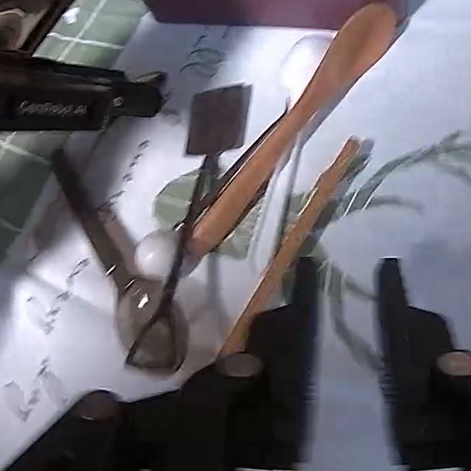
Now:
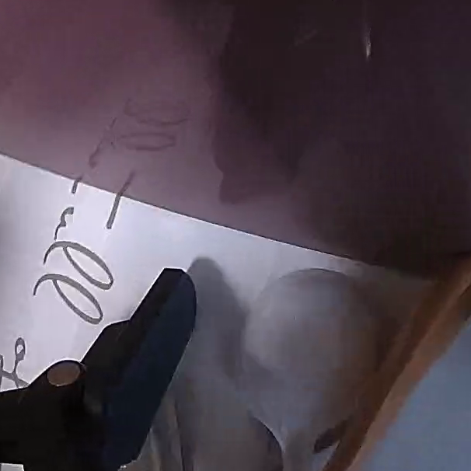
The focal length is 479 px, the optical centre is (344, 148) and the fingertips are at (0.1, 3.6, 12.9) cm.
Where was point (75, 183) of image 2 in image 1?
[207, 25]
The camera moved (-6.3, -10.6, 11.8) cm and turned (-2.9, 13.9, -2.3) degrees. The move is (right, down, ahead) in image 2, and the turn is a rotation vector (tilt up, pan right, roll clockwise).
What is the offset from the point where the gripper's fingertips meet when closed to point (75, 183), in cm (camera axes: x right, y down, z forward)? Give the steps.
Same point in image 1: (207, 25)
Lens distortion: too large to triangulate
Depth ≈ 13.5 cm
Right of the camera ≈ -8.6 cm
Down from the camera ≈ 1.1 cm
Offset = (right, down, depth) - fingertips = (-8.6, 1.1, 13.5) - (0.1, 3.6, 12.9) = (-8.7, -2.5, 0.6) cm
Between the fingers? no
